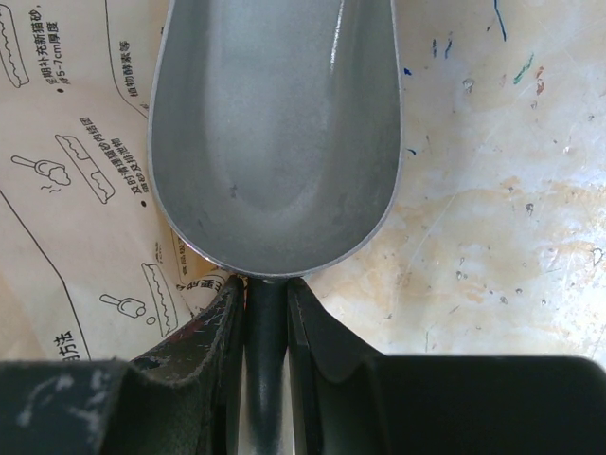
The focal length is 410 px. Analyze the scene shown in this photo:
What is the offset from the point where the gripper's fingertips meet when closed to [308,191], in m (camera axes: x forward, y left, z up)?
(0.018, -0.014, 0.036)

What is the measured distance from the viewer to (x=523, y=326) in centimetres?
18.5

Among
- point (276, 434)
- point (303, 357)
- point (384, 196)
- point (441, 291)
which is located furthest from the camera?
point (441, 291)

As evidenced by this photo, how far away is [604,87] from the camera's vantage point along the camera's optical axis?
15.2cm

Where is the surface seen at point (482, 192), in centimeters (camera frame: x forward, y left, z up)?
(17.9, -7.7, 1.5)

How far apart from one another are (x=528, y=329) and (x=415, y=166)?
8.8 centimetres

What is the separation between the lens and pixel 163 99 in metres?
0.142

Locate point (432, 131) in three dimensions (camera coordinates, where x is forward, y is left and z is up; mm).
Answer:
(182, -56, 42)

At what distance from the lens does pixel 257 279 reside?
0.442ft

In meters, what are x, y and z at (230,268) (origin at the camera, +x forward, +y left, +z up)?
(0.132, 0.024, -0.013)

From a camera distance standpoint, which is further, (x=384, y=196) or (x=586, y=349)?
(x=586, y=349)

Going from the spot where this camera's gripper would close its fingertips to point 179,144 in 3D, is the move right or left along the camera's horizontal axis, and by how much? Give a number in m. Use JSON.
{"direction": "left", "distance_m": 0.034}

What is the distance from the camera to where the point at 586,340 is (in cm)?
17.5

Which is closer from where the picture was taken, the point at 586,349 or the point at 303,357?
the point at 303,357

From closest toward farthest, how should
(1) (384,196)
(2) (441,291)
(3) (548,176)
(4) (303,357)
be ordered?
(4) (303,357), (1) (384,196), (3) (548,176), (2) (441,291)

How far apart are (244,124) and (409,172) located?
78mm

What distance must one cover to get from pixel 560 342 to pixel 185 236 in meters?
0.163

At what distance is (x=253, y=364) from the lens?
0.404 ft

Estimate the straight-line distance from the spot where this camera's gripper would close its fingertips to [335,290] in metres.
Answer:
0.083

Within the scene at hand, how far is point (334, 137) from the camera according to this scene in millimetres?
170

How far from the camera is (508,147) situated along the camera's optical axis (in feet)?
0.558

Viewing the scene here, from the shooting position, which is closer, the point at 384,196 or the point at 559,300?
the point at 384,196

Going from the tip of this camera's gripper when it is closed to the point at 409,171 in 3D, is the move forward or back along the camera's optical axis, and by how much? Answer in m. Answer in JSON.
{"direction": "forward", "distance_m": 0.042}

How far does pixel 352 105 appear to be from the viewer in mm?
167

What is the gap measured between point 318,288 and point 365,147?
97mm

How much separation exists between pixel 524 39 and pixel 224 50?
116 millimetres

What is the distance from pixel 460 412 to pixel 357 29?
0.166 m
